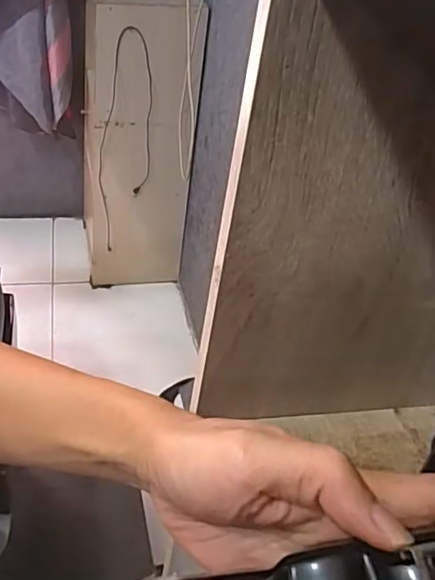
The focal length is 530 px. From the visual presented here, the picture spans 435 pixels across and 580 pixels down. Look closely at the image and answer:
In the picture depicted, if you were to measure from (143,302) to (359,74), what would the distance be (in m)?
1.559

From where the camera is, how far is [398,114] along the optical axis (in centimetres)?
24.3

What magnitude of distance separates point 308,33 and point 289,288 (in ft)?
0.454

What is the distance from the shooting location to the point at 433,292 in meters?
0.329

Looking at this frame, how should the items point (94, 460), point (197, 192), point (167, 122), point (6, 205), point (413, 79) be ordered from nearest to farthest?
point (413, 79)
point (94, 460)
point (167, 122)
point (197, 192)
point (6, 205)

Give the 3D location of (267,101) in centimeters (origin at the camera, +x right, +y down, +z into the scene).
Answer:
(2.1, -8.1, 22.0)

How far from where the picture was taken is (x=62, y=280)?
5.799ft

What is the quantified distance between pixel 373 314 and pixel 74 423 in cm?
18.3

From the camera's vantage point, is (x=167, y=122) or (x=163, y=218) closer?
(x=167, y=122)

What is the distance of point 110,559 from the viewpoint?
39.47 inches

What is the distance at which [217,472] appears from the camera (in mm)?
248

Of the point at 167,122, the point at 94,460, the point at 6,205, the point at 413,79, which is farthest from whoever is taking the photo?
the point at 6,205

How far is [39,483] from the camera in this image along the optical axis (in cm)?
111.4

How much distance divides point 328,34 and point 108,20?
4.154 ft

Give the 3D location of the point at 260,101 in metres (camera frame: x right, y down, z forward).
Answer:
(0.018, -0.081, 0.220)

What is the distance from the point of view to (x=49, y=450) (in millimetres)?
324

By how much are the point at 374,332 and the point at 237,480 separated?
0.455 feet

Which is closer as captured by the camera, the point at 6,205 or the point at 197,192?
the point at 197,192

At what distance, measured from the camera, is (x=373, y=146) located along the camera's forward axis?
0.250m

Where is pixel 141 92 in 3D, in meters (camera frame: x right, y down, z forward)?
(-0.206, -0.539, 1.355)

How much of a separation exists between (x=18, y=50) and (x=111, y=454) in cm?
142.3

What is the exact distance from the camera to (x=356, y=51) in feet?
0.707

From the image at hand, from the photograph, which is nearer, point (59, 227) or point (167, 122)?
point (167, 122)
